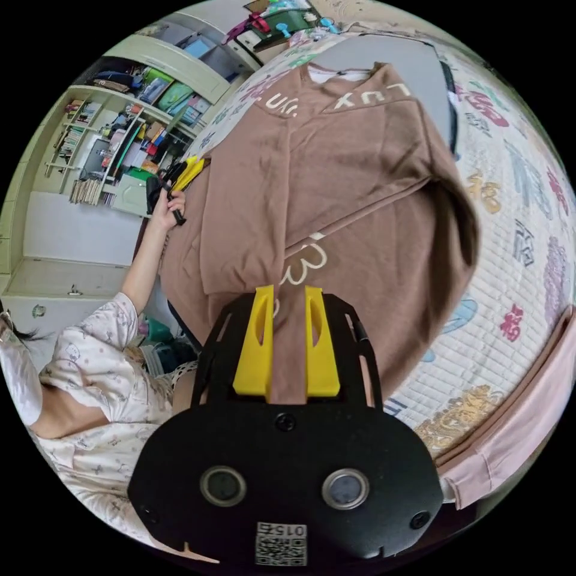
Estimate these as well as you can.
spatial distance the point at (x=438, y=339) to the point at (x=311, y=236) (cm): 25
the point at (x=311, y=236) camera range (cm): 24
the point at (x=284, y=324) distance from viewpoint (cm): 26
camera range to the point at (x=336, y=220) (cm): 23
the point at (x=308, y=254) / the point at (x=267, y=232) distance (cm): 9
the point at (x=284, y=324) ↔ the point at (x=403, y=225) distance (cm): 23
